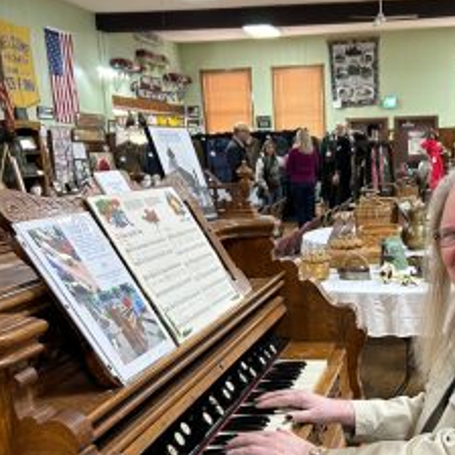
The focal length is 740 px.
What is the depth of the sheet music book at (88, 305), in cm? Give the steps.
Edges: (46, 217), (148, 368)
Physical size ≈ 30.8 cm
Apparent size = √((148 − 46)² + (368 − 217)²) = 182 px
Depth = focal length × physical size ÷ apparent size = 740 × 30.8 ÷ 182 = 125.2 cm
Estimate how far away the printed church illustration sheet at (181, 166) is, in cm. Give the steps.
Edges: (172, 127), (205, 216)
Physical size ≈ 30.4 cm
Apparent size = √((205 − 172)² + (216 − 127)²) = 95 px
Depth = focal length × physical size ÷ apparent size = 740 × 30.4 ÷ 95 = 236.8 cm
